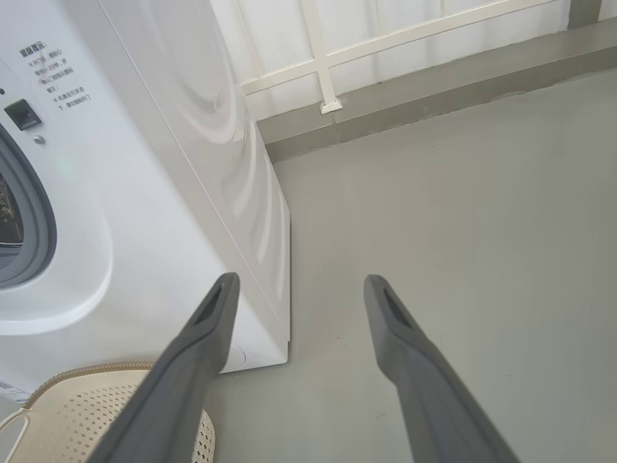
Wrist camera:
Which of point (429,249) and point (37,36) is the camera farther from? point (429,249)
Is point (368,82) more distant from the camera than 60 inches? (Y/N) N
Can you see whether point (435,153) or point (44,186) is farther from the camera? point (435,153)
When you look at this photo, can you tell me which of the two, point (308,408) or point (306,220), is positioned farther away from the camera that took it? point (306,220)
